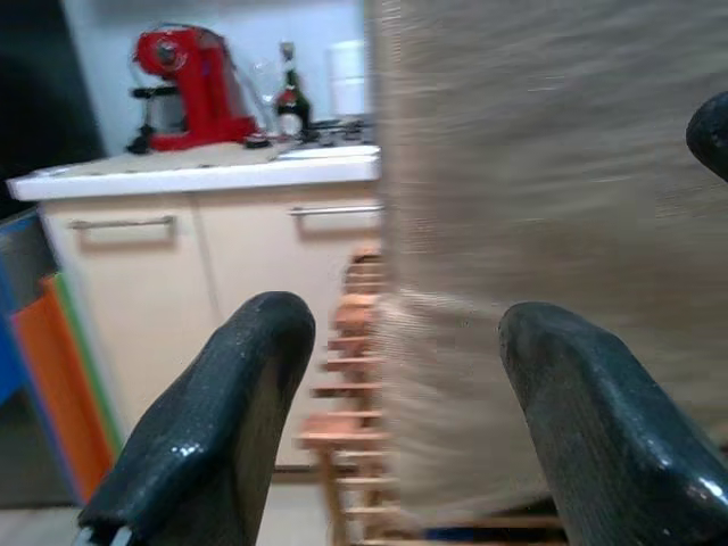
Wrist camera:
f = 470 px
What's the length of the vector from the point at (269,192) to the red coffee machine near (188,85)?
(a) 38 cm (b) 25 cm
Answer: (a) 38 cm
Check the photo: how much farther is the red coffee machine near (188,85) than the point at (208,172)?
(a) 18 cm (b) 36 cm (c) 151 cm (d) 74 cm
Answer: (a) 18 cm
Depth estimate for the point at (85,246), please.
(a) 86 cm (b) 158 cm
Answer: (a) 86 cm
